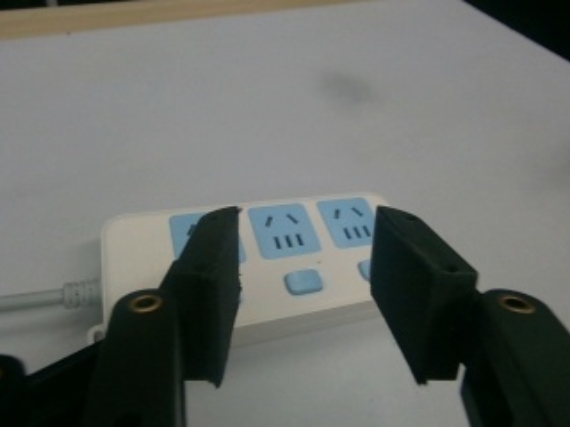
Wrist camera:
[INFO] straight-line distance the power strip at (284, 230) to point (223, 127): 5.1 inches
[INFO] the power strip at (284, 230) z distance from camera: 8.3 inches
[INFO] point (223, 127) distance to camera: 11.9 inches
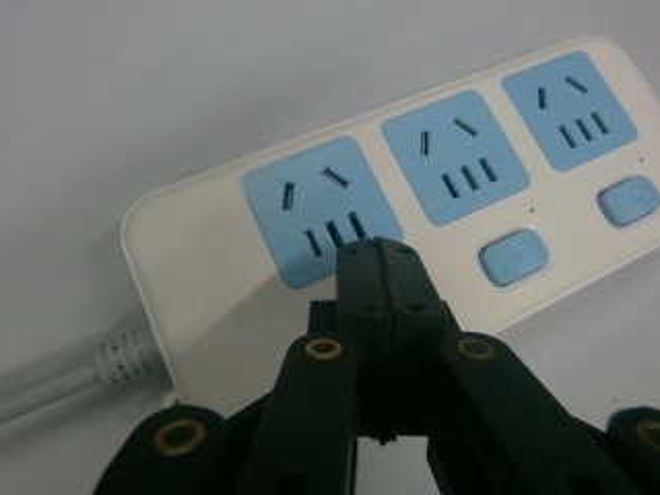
[INFO] straight-line distance point (48, 452) to the power strip at (432, 196): 5.1 inches
[INFO] the power strip at (432, 196) z distance from camera: 4.8 inches
[INFO] point (15, 112) distance to camera: 5.9 inches
